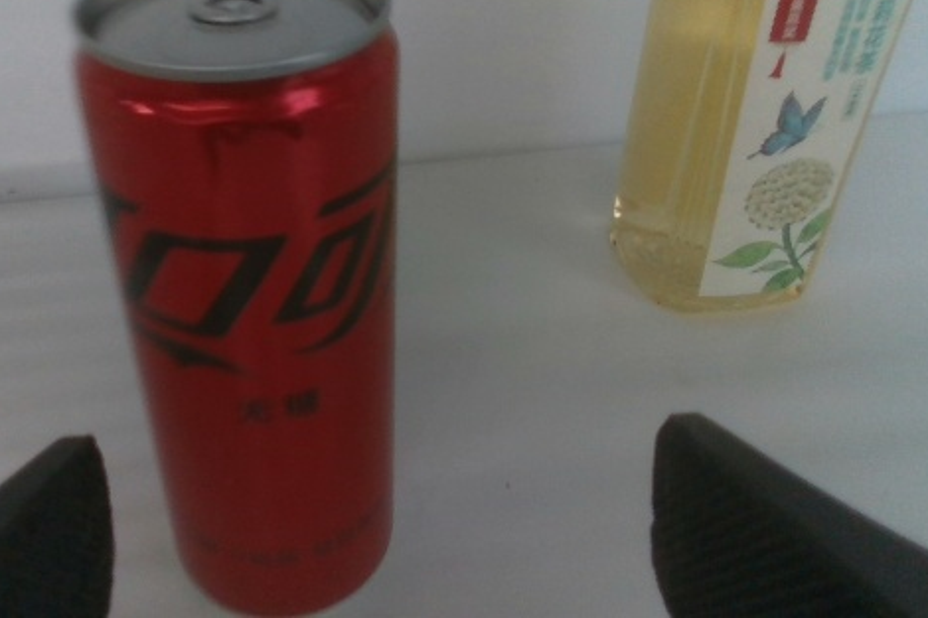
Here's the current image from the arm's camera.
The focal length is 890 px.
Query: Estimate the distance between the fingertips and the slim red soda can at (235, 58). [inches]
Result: 2.7in
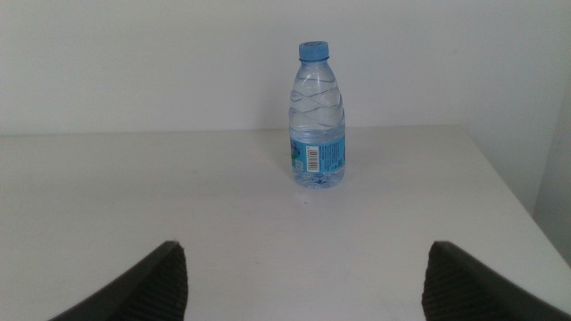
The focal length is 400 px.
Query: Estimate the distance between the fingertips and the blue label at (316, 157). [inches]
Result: 13.8in
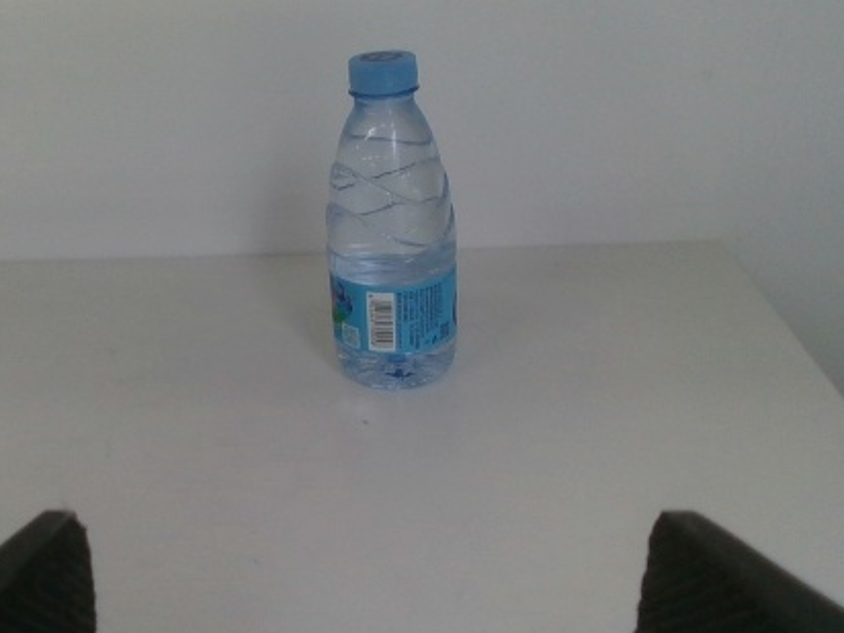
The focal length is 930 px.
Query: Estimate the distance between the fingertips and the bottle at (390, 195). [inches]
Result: 13.5in
